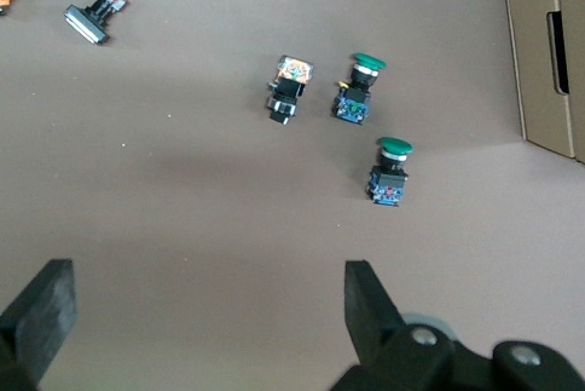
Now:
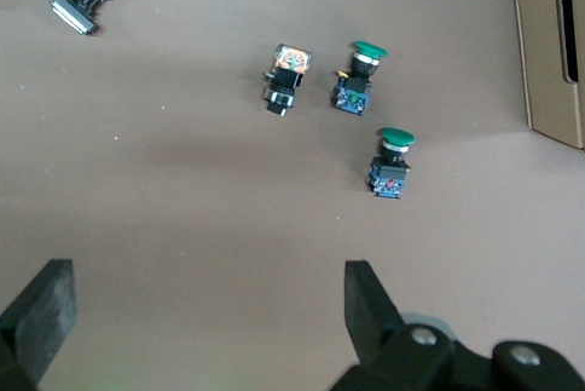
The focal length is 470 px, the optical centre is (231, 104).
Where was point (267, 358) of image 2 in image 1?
[268, 365]
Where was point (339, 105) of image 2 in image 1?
[339, 115]
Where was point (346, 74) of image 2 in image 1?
[346, 84]
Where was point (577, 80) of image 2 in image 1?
[567, 92]
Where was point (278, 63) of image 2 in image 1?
[281, 73]
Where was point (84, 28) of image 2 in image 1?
[95, 38]
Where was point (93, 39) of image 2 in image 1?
[104, 49]
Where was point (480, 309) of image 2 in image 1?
[478, 317]
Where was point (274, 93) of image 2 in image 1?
[278, 102]
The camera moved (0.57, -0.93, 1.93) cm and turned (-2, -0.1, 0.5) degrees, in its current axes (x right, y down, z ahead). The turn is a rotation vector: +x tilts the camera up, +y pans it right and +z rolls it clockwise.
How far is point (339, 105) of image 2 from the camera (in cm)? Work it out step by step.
Same point in image 1: (339, 115)
Lens distortion: small
With the camera's turn undone = (339, 115) rotated by (2, 0.1, -0.5) degrees = (340, 98)
Parallax in y = 98 - 105 = -7 px, too small to triangulate
Depth ≈ 52.9 cm
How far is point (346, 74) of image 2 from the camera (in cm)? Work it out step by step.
Same point in image 1: (346, 84)
Lens distortion: small
With the camera's turn undone = (346, 84) rotated by (2, 0.1, -0.5) degrees = (347, 67)
Parallax in y = 67 - 74 = -7 px, too small to triangulate
Depth ≈ 52.7 cm
